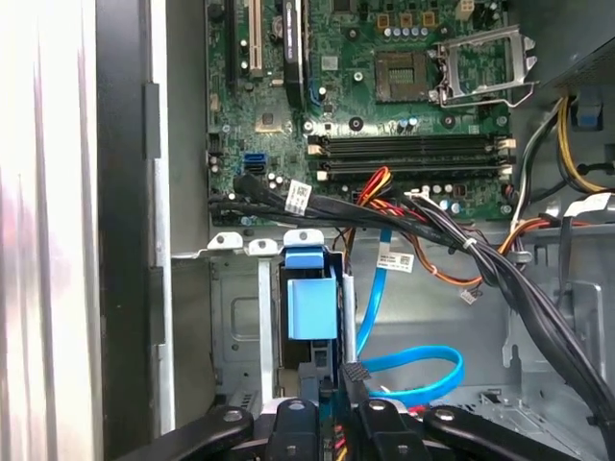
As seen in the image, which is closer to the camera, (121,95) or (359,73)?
(121,95)

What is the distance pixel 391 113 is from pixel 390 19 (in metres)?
0.08

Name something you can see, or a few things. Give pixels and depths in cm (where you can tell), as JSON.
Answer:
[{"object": "blue wire", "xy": [454, 373]}, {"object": "disk", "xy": [312, 307], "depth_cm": 16.5}]

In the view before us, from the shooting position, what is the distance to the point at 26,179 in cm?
32.8

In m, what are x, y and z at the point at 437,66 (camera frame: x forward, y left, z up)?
(0.307, -0.107, 0.136)

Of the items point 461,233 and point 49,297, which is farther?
point 49,297

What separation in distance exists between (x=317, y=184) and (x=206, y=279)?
0.383 feet

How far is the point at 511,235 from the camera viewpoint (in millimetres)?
283

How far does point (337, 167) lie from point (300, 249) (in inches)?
5.72

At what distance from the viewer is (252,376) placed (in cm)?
31.6

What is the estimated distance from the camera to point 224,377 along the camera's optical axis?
12.42 inches

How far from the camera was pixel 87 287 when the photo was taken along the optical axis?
32.6 cm

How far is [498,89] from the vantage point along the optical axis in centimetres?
28.6

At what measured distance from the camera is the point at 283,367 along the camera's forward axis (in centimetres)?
17.0

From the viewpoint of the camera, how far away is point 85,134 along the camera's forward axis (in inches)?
12.92

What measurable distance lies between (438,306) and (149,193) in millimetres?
253

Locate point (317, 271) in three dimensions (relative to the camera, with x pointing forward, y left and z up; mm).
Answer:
(168, -5, -16)

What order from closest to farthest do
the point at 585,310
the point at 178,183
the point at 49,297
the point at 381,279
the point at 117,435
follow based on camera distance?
1. the point at 117,435
2. the point at 178,183
3. the point at 381,279
4. the point at 585,310
5. the point at 49,297
